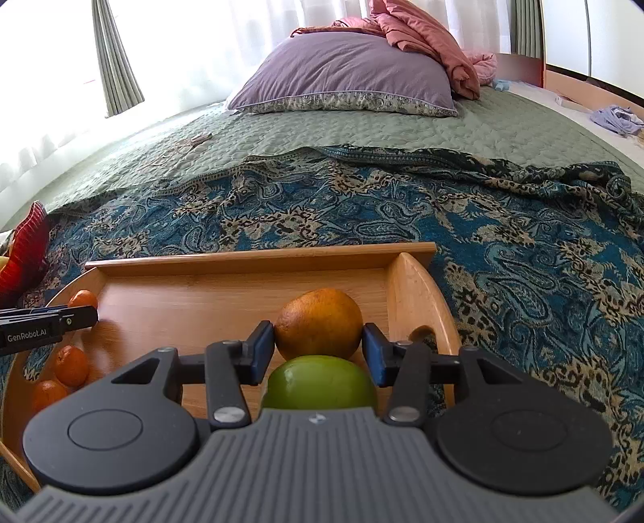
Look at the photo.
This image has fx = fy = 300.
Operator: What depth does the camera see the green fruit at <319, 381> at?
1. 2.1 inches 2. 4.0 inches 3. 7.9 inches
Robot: 2
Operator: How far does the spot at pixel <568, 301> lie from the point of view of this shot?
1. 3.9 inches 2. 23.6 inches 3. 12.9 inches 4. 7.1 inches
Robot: 4
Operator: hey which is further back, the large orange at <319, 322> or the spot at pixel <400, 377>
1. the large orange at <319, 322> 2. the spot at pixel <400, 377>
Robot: 1
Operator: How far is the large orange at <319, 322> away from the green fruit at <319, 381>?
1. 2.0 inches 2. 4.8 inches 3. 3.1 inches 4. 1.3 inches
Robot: 4
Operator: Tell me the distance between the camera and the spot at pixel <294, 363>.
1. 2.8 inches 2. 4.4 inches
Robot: 2
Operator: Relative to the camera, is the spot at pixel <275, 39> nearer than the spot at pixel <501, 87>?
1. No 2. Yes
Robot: 1
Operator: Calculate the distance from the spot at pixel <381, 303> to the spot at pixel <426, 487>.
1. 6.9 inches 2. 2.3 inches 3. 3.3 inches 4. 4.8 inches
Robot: 1
